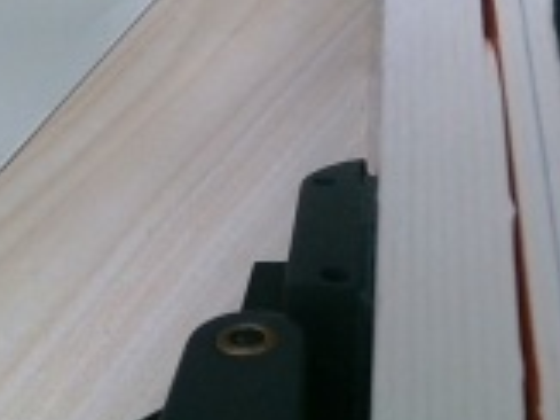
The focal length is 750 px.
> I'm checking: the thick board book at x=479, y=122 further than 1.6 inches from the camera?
yes
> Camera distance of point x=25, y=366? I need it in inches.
7.5 inches
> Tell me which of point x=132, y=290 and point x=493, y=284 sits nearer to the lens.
point x=493, y=284
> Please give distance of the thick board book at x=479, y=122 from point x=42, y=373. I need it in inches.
5.6 inches
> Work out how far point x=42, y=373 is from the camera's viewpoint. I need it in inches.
7.4 inches
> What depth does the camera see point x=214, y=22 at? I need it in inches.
9.4 inches
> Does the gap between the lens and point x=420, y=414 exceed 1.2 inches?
yes
